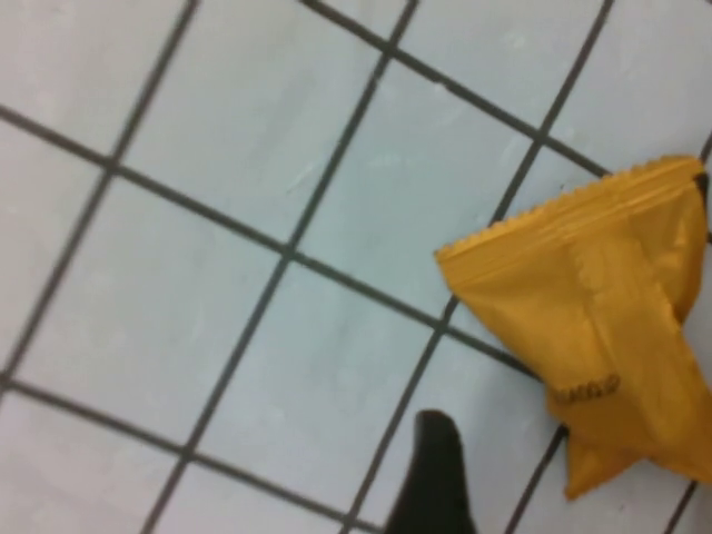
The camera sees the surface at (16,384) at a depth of 6 inches.
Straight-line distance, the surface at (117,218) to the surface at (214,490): 3 inches.
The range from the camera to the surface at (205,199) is 6 inches.
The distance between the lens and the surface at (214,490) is 6 inches.
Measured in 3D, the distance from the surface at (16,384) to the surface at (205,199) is 2 inches.
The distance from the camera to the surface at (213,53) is 6 inches.
